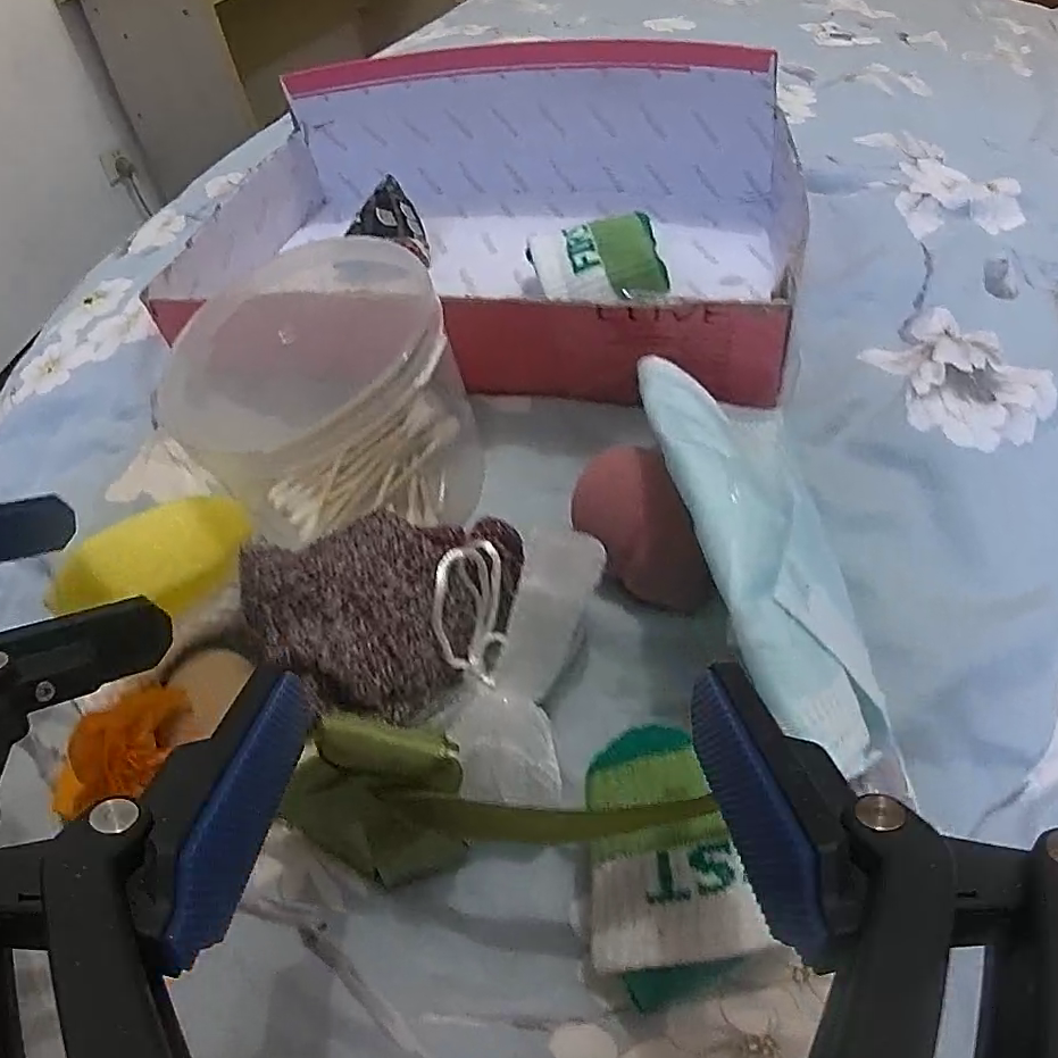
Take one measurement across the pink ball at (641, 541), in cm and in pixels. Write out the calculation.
Real size ≈ 5.3 cm
Edge pixels: (600, 452), (674, 613)
Size in the image = √((674 − 600)² + (613 − 452)²) = 177 px
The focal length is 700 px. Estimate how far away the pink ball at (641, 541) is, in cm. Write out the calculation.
Distance = focal length × real size / size in the image = 700 × 5.3 / 177 = 21.0 cm
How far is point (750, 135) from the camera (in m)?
0.301
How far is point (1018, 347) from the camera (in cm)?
23.5
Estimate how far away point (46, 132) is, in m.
1.107
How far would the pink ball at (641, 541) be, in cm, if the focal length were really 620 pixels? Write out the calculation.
Distance = focal length × real size / size in the image = 620 × 5.3 / 177 = 18.6 cm
